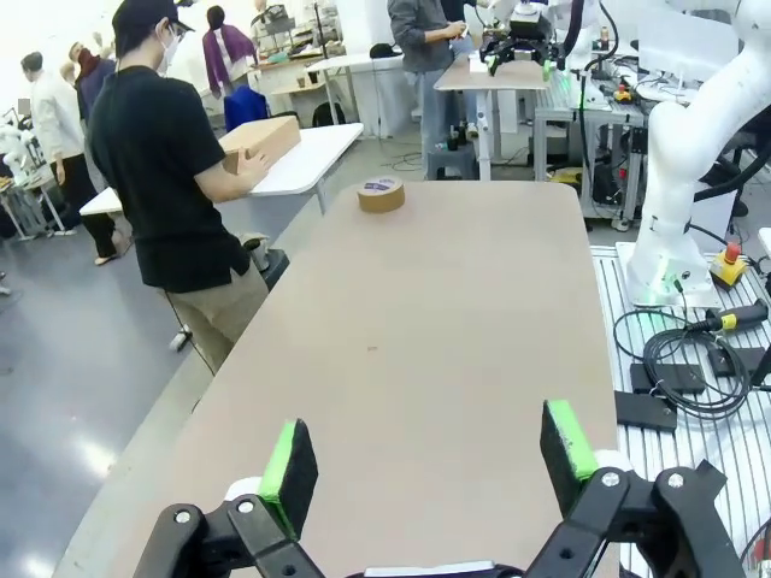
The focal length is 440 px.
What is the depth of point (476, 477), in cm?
47.6
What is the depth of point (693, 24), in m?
1.851
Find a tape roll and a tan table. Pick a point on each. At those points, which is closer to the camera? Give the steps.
Tape roll: pixel (381, 192), depth ~ 95.1 cm
Tan table: pixel (410, 349), depth ~ 64.0 cm
Depths: 64.0 < 95.1
Closer to the camera: tan table
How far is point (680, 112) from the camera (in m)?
0.658
